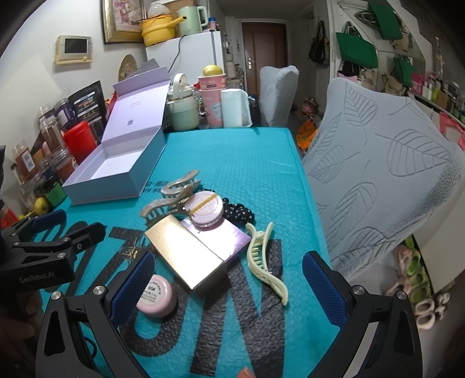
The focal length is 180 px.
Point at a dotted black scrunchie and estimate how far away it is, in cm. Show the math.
Position in the image: (239, 212)
Edge pixels: (223, 208), (254, 220)
Apparent size = sqrt((254 - 223)^2 + (220 - 208)^2) = 33 px
Physical size: about 4.5 cm
Depth = focal length * physical size / apparent size = 180 * 4.5 / 33 = 24.5 cm
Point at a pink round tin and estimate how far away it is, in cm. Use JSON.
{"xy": [205, 210], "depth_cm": 23.4}
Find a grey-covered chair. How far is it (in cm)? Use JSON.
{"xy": [375, 171], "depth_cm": 22.1}
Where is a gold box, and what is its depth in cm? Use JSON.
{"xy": [186, 256], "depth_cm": 17.5}
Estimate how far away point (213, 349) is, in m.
0.126
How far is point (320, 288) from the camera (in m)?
0.081
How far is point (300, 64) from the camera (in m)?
2.264
